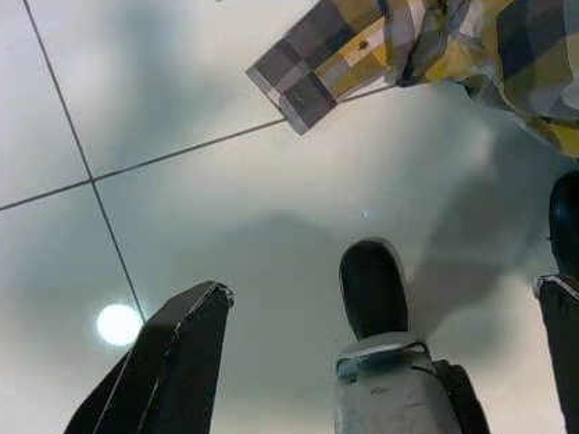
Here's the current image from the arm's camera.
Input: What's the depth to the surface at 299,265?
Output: About 649 millimeters from the camera.
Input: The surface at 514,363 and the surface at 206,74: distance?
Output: The distance is about 486 millimeters.
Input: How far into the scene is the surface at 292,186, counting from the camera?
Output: 637 millimeters, roughly.
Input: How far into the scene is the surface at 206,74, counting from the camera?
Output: Roughly 629 millimeters from the viewpoint.
